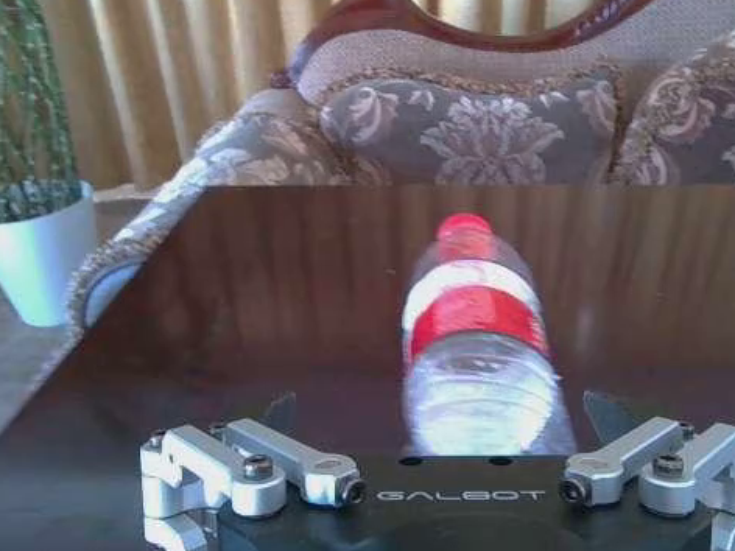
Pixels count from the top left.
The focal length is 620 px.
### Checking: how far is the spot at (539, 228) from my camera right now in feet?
1.4 ft

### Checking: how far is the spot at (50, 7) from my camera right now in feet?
6.9 ft

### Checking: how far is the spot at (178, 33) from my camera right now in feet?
7.0 ft

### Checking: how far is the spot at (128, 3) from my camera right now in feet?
6.9 ft

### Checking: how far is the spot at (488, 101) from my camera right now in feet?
4.5 ft

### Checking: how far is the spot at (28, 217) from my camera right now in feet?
5.6 ft

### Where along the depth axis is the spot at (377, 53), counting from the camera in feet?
4.9 ft

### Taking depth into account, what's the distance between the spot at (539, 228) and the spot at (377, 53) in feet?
3.9 ft

